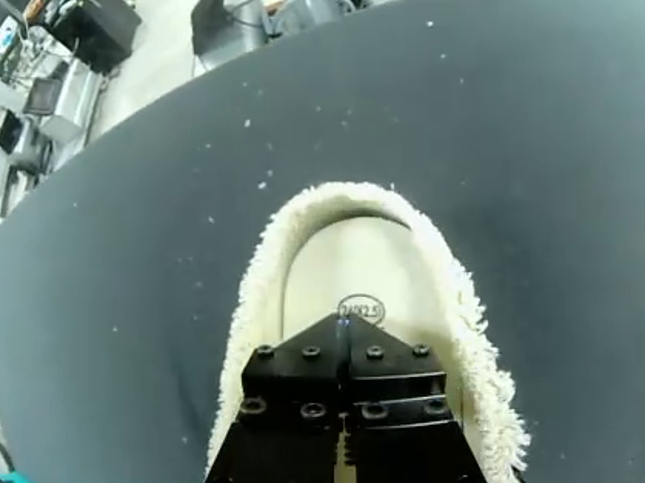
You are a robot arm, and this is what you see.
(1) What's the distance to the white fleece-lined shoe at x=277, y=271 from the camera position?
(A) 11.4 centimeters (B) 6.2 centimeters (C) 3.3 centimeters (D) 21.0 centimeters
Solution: A
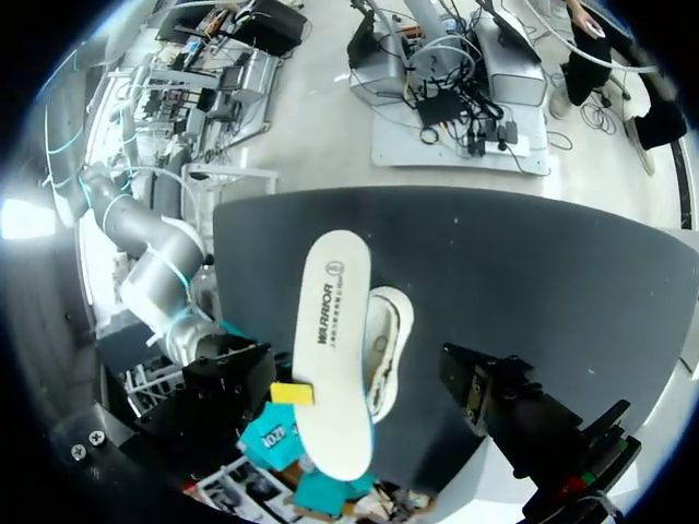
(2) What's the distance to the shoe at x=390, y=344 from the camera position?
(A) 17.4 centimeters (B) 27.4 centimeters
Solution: B
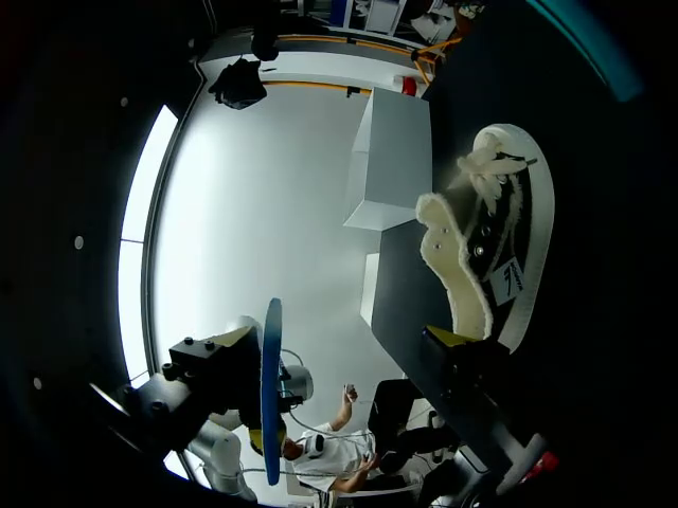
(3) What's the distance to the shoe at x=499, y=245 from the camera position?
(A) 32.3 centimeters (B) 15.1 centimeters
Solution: B
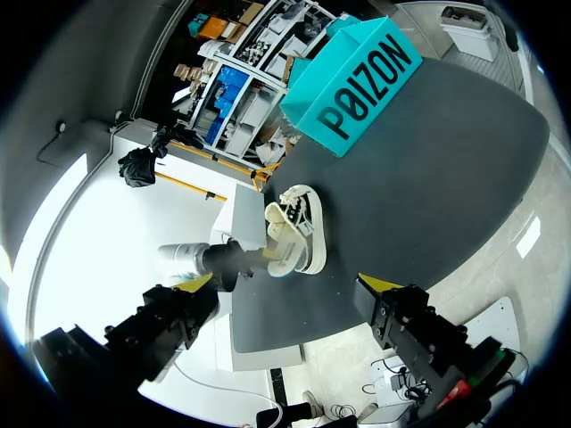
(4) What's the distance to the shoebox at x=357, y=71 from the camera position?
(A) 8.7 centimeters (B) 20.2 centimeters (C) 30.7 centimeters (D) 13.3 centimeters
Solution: C
